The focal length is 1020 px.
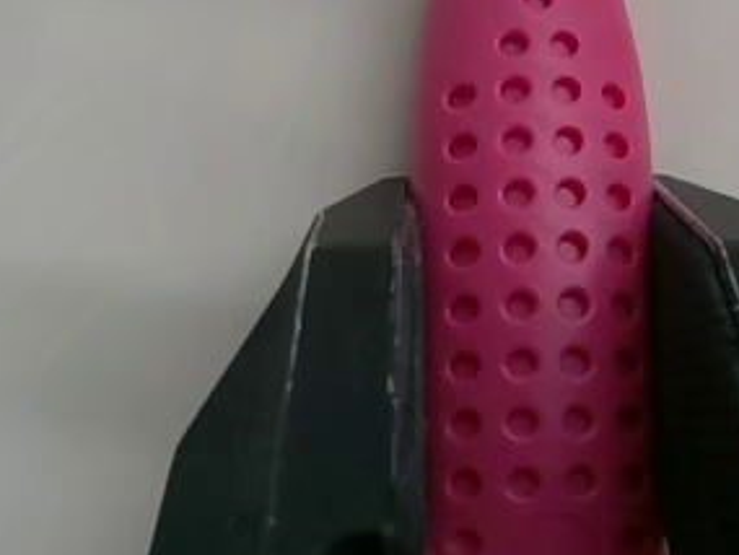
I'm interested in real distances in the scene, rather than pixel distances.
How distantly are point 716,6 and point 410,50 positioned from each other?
0.106 feet

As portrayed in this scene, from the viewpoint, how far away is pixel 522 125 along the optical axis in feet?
0.280

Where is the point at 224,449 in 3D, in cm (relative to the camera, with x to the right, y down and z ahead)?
(-0.9, 1.1, 6.5)

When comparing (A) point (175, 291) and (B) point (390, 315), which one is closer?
(B) point (390, 315)

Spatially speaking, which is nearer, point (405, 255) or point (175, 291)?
point (405, 255)

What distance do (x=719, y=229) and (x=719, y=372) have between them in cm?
1.3

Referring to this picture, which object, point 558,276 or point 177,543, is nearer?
point 177,543

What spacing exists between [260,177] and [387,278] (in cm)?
3.5

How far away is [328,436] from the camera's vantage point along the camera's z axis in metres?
0.064

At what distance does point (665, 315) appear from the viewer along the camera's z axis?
0.079 meters

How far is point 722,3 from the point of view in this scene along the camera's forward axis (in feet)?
0.330

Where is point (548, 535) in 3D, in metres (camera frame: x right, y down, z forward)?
(0.014, 0.020, 0.079)

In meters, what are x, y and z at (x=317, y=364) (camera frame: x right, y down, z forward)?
(-0.003, 0.006, 0.067)

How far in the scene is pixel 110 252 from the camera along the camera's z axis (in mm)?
105

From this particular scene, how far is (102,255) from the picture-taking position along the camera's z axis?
0.105m

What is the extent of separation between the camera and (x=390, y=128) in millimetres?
101

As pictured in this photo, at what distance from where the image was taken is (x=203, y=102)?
4.21 inches

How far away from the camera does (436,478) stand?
8.1 cm

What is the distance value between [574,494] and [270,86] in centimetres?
5.2

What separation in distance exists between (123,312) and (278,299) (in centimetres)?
3.5
